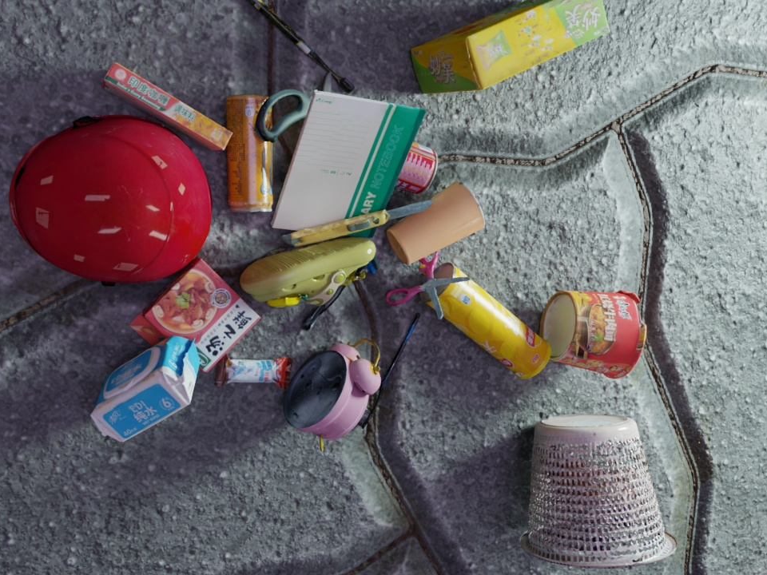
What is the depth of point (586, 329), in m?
1.063
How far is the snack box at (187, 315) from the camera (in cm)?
95.6
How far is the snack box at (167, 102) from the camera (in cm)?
88.8
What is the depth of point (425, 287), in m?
1.022
